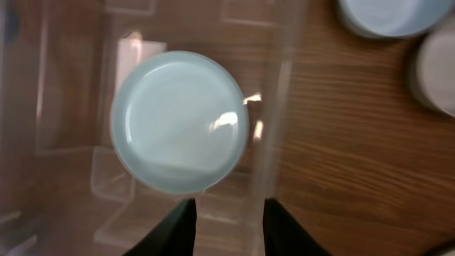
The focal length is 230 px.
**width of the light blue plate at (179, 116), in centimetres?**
About 18.6 cm.

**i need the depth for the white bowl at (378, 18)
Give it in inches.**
Roughly 11.4 in.

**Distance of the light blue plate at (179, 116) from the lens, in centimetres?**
31.8 cm, roughly.

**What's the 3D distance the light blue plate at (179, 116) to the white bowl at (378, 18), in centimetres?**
I get 28.6 cm.

